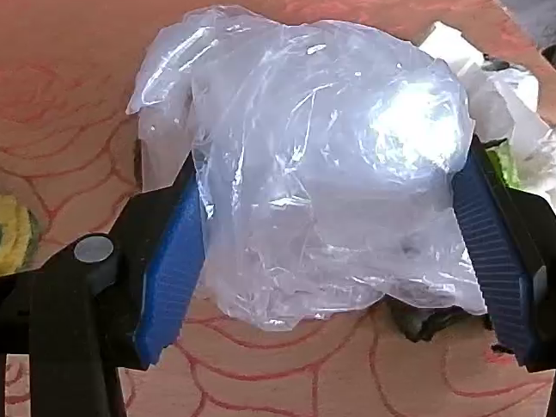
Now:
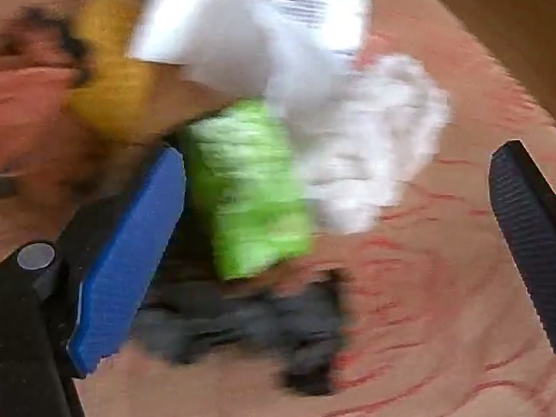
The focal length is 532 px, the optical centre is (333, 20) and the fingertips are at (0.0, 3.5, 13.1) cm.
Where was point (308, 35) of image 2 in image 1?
[523, 102]
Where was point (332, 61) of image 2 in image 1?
[540, 124]
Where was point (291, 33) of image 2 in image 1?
[514, 100]
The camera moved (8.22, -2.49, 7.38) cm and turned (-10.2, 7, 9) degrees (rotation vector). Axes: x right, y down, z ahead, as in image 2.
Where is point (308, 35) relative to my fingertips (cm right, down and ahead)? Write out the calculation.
In image 1: (523, 102)
Lens distortion: too large to triangulate
Depth ~ 21.5 cm
Right of the camera = (x - centre x) * depth / focal length = (308 - 333) * 21.5 / 532 = -1.0 cm
Down from the camera = (y - centre y) * depth / focal length = (35 - 20) * 21.5 / 532 = 0.6 cm
Offset = (right, down, depth) - fingertips = (-1.0, 0.6, 21.5) - (0.0, 3.5, 13.1) = (-1.0, -2.9, 8.4) cm
Between the fingers? no
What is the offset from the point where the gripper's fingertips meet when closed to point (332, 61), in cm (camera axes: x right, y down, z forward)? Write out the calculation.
In image 1: (540, 124)
Lens distortion: too large to triangulate
Depth ~ 21.1 cm
Right of the camera = (x - centre x) * depth / focal length = (332 - 333) * 21.1 / 532 = 0.0 cm
Down from the camera = (y - centre y) * depth / focal length = (61 - 20) * 21.1 / 532 = 1.6 cm
Offset = (right, down, depth) - fingertips = (0.0, 1.6, 21.1) - (0.0, 3.5, 13.1) = (0.0, -1.9, 8.0) cm
Between the fingers? no
